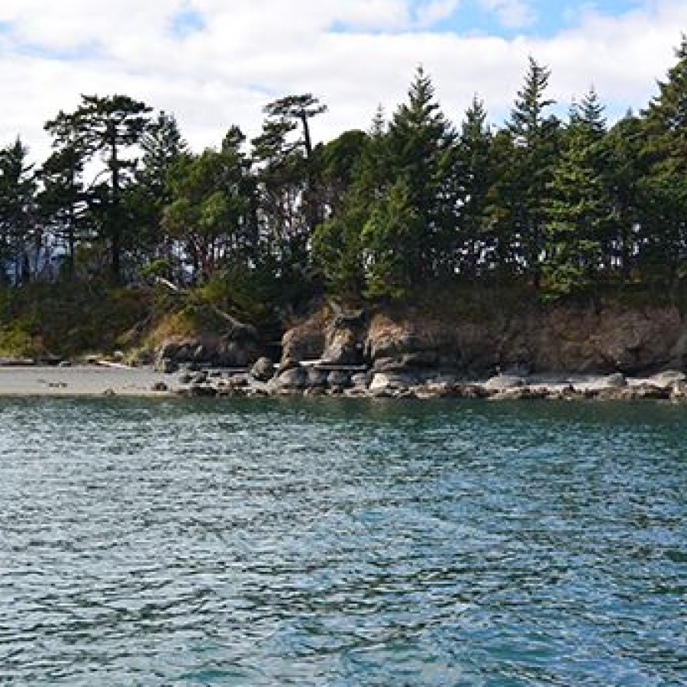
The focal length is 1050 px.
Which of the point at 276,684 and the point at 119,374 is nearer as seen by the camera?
the point at 276,684

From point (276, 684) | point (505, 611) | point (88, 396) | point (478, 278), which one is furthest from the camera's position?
point (478, 278)

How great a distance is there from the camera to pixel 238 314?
7756 cm

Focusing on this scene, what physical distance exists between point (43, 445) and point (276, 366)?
1253 inches

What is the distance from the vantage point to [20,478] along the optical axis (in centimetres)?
3178

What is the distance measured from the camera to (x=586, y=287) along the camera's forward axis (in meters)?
69.4

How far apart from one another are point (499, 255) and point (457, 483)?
45703 millimetres

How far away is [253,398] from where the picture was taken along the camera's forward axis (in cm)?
6141

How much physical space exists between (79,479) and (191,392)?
31.4 meters

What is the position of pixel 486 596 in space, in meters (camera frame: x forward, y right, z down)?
(18.44, 2.51, 4.45)

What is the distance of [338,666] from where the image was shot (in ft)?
48.5

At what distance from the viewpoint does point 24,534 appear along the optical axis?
23.5 meters

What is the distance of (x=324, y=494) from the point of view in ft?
96.1

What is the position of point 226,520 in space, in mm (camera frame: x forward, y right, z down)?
(25781, -2879, 4342)

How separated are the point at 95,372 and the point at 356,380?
19.9 metres

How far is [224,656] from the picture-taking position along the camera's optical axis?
50.2ft

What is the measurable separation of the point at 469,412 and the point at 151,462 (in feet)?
69.5

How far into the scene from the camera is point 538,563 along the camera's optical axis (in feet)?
68.7

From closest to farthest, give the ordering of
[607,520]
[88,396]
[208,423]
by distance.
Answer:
[607,520]
[208,423]
[88,396]

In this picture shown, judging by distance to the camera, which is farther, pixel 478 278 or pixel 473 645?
pixel 478 278

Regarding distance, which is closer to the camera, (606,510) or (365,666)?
(365,666)

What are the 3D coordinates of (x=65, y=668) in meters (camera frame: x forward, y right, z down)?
(14.78, -3.92, 4.58)

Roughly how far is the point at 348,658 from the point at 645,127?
67.5 metres
